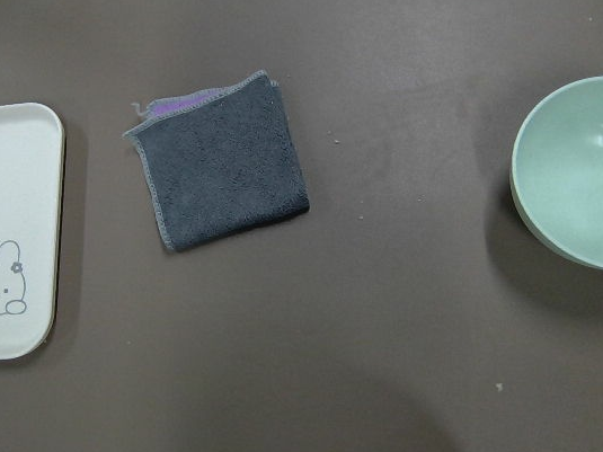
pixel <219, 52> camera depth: 0.460 meters.
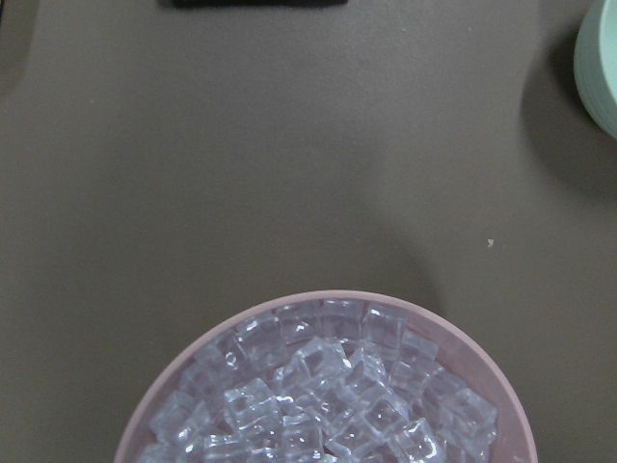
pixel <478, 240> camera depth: 0.302 meters.
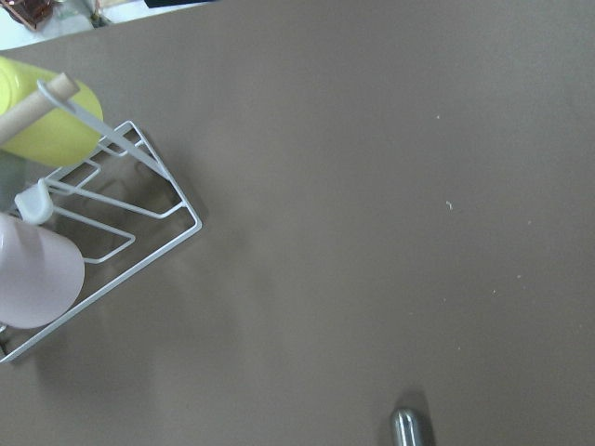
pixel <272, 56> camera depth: 0.437 meters.
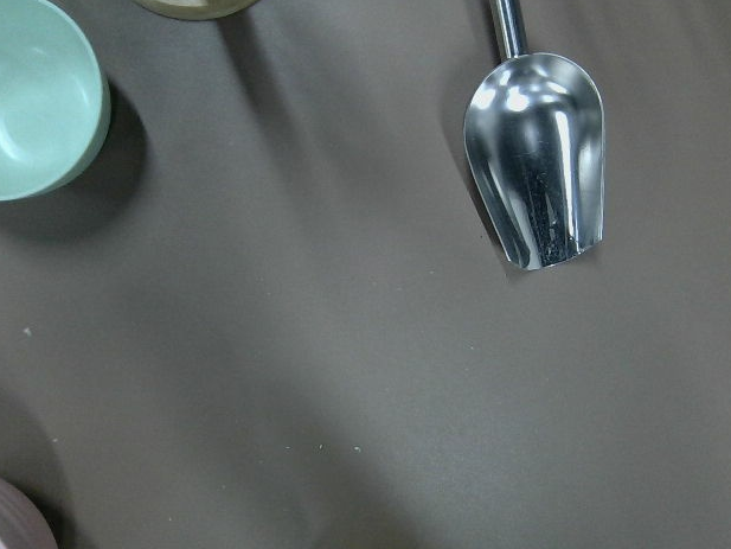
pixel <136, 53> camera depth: 0.398 meters.
